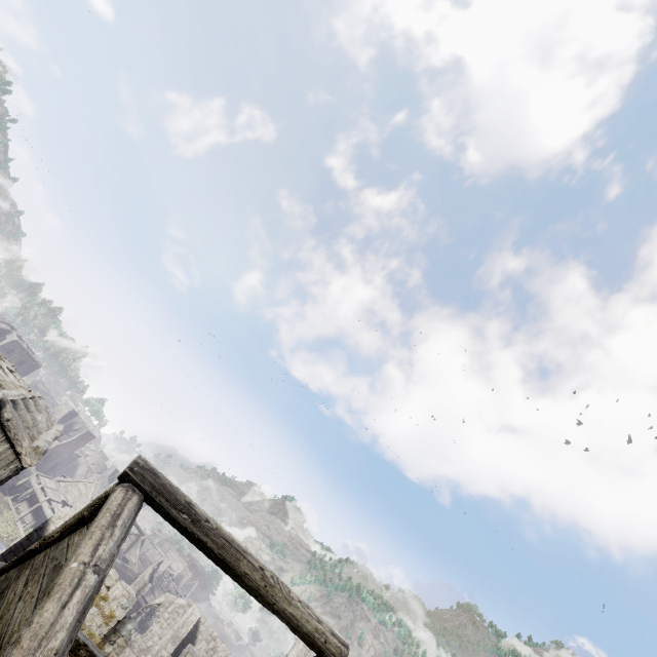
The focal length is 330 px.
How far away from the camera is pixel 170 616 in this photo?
98.7 feet

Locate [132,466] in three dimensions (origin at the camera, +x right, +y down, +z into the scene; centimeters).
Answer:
(-300, 212, 504)

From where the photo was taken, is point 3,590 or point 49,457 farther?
point 49,457

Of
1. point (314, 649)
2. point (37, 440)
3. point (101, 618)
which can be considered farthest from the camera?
point (101, 618)

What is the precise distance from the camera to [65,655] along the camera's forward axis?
9.58 feet

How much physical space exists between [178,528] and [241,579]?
1.36 m

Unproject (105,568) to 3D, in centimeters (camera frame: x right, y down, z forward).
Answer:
(-252, 270, 371)

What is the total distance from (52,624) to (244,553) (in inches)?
119

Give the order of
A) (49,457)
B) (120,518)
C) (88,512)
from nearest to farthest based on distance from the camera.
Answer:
(120,518), (88,512), (49,457)

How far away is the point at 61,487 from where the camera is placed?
3884 centimetres

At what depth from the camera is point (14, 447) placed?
1058 cm

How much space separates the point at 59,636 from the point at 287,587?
3774 millimetres

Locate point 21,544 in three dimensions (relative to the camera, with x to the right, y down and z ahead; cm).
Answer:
(-1467, 1031, 1567)

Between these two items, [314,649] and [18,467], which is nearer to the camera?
[314,649]

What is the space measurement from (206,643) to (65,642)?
38492mm

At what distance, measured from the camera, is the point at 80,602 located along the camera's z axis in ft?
10.6

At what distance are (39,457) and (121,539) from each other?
9.98 meters

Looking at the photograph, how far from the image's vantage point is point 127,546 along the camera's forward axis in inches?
1810

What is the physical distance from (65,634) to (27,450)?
35.8 ft

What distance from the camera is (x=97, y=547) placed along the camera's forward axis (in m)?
3.78

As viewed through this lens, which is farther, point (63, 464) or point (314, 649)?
point (63, 464)

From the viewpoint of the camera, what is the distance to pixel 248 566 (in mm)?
5445

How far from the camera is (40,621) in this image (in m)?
2.91
